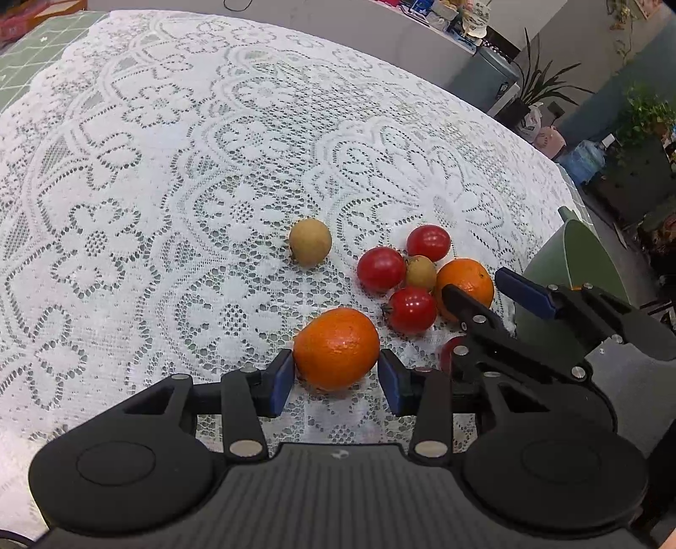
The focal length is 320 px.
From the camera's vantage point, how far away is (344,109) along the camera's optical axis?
0.289 m

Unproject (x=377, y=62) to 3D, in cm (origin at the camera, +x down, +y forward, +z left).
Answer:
(-32.6, 38.4, -5.6)

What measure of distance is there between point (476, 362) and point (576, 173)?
2623 mm

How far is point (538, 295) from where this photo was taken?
0.560ft

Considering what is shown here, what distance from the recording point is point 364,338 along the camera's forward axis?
140mm

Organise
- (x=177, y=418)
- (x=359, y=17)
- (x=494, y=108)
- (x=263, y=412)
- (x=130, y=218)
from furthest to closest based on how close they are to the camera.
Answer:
(x=494, y=108) > (x=359, y=17) > (x=130, y=218) > (x=263, y=412) > (x=177, y=418)

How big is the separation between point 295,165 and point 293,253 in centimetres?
8.3

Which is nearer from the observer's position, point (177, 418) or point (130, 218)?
point (177, 418)

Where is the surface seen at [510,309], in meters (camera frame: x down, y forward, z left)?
(0.026, 0.265, -0.161)

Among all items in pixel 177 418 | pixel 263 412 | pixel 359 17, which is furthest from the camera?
pixel 359 17

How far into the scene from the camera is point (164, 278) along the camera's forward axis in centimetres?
15.6

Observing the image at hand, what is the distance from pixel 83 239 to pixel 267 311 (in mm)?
124

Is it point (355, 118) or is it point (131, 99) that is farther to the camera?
point (355, 118)

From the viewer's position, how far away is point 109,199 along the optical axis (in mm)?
158

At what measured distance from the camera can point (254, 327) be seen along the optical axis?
0.167m

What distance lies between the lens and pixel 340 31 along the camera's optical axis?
1.181 meters

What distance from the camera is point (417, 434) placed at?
0.067m

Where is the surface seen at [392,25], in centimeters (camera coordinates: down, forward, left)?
(-125.3, 114.5, -26.0)

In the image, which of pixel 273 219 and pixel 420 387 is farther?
pixel 273 219

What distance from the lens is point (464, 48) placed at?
122.4cm

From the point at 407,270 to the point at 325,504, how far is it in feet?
0.571

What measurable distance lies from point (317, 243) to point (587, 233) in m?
0.290

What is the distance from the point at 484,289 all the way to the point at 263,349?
0.150m
